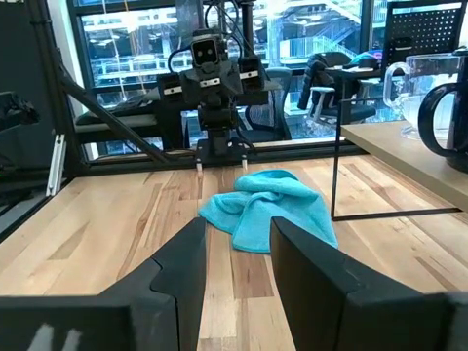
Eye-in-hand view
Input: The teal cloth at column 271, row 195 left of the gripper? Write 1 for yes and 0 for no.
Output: 0
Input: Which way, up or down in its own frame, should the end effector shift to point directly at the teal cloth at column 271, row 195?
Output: You'd move down.
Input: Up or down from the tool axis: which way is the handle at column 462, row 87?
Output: You'd move up.
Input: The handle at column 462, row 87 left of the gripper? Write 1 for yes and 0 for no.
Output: 0
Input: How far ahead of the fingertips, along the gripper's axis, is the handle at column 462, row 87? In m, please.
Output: Estimated 0.134 metres.
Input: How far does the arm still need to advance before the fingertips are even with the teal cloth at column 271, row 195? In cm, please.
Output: I'd say 37.7 centimetres.
